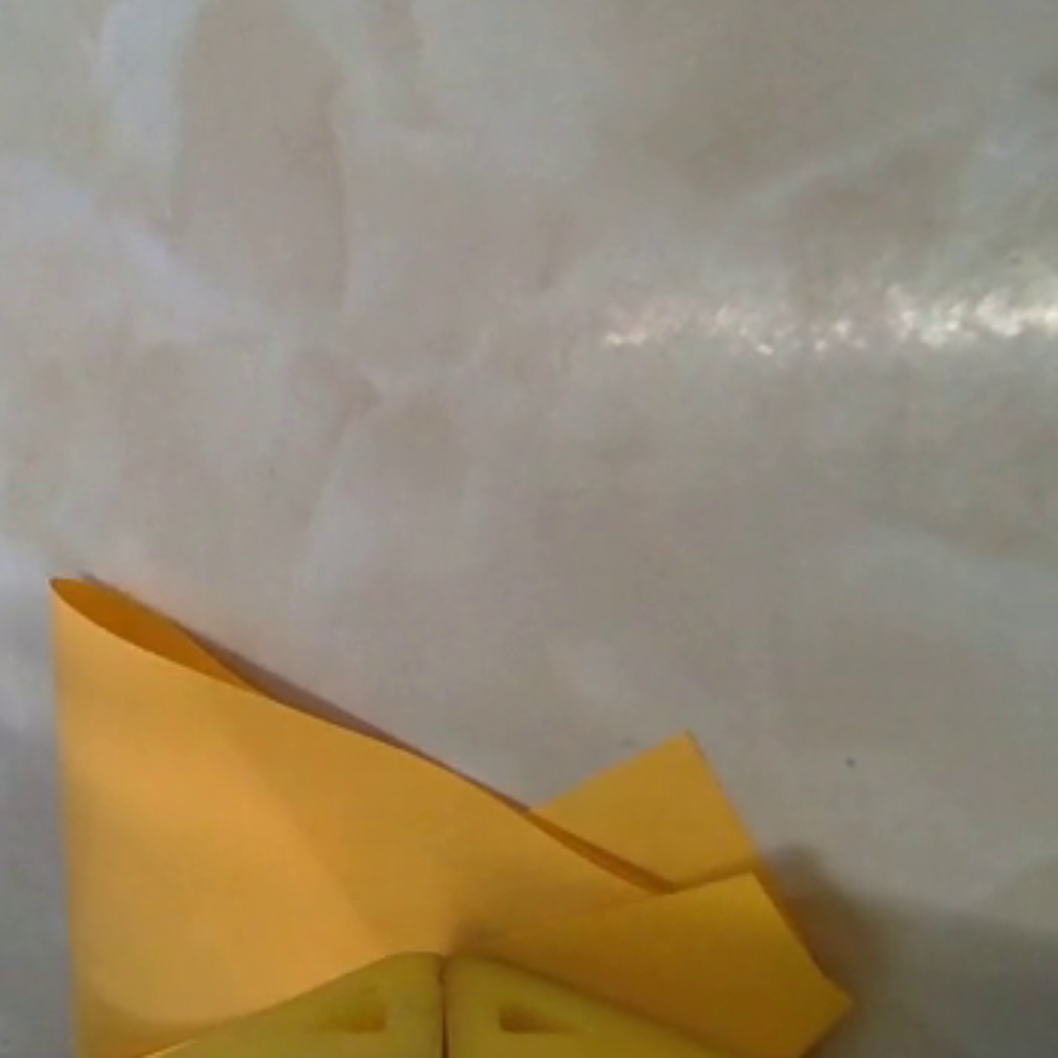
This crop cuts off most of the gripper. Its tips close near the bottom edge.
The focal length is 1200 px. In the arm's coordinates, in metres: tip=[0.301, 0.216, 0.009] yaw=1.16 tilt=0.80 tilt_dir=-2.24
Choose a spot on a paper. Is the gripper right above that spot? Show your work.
Paper: at (262, 850)
Spot straight below the gripper: (461, 1005)
Gap right in the picture ≈ -0.022 m
Gap up in the picture ≈ 0.007 m
Picture right, in the arm's axes = (cos(yaw), sin(yaw)) = (cos(1.16), sin(1.16)) = (0.399, 0.917)
Picture up, in the arm's axes = (-sin(yaw), cos(yaw)) = (-0.917, 0.399)
Move = gap right × picture right + gap up × picture up = -0.022 × (0.399, 0.917) + 0.007 × (-0.917, 0.399) = (-0.015, -0.017) m
New position = tip + move = (0.301, 0.216) + (-0.015, -0.017) = (0.286, 0.199) m
Distance to move = √((-0.015)² + (-0.017)²) = 0.023 m
Lined up (within 0.02 m)? 0.023 ≥ 0.02, so no
